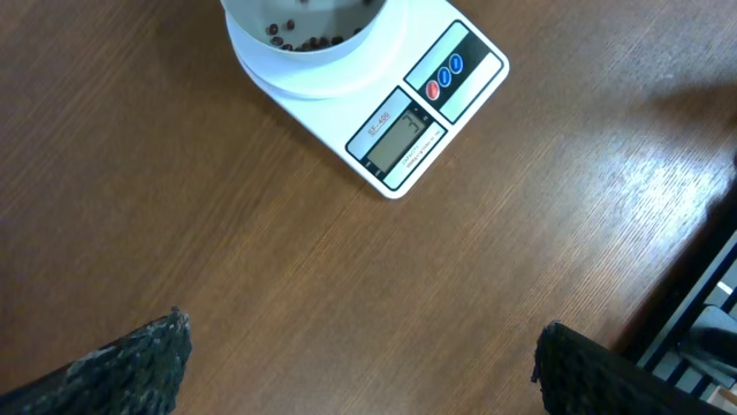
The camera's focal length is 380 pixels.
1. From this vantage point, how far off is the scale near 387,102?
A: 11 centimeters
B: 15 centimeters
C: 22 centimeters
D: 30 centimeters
D
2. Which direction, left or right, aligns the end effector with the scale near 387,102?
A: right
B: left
A
